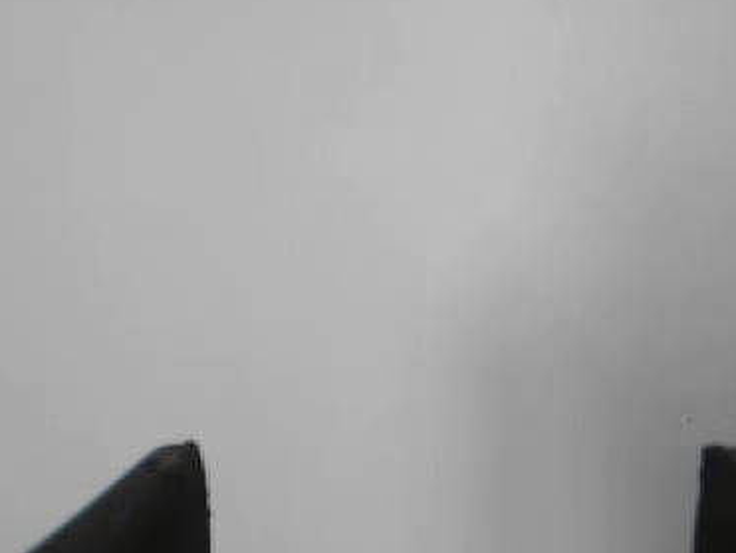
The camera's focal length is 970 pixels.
Query: Quick check: how far is the surface at (371, 207) from the surface at (590, 335)?
Result: 3.5in
Query: Tell me how far it is between the surface at (201, 333) and the surface at (197, 108).
Result: 3.2in
Query: How far back from the lens is the surface at (562, 56)?
Result: 12.7in
Query: camera to the surface at (266, 403) distance pls
Result: 14.0in
